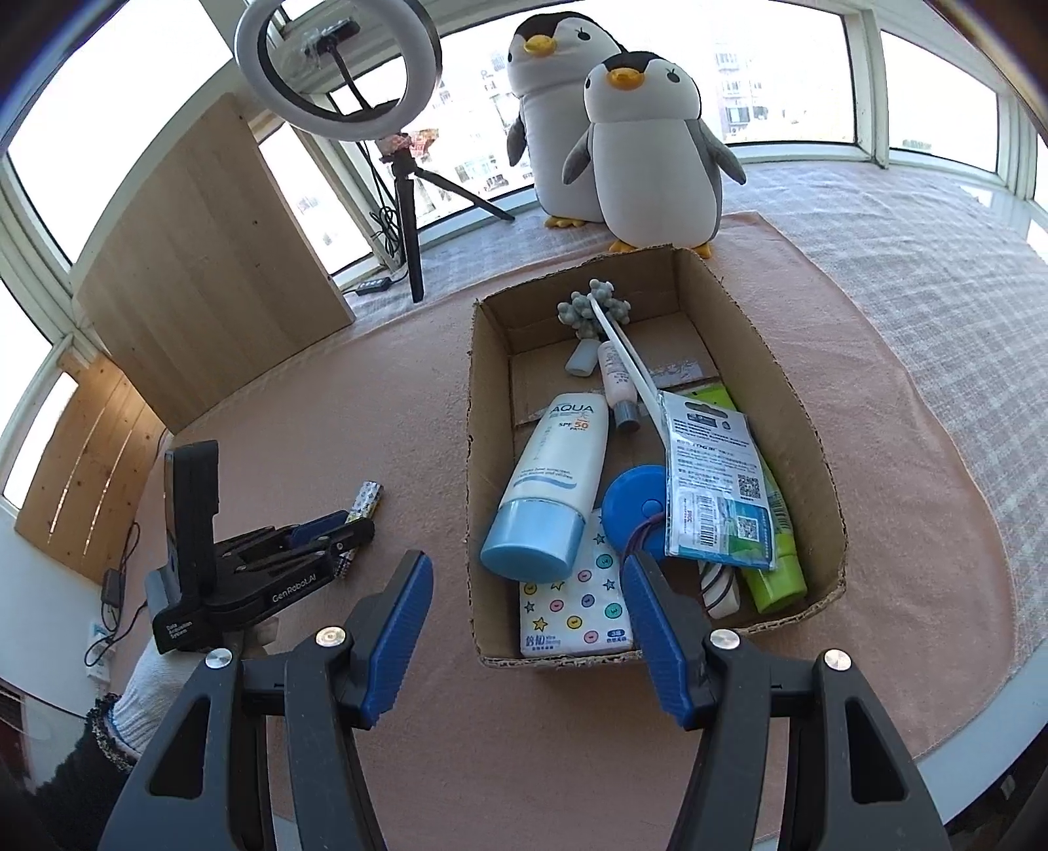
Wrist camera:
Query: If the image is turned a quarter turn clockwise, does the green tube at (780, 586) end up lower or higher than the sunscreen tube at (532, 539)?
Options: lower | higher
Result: lower
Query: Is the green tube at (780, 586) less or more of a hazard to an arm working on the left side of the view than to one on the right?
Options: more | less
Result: less
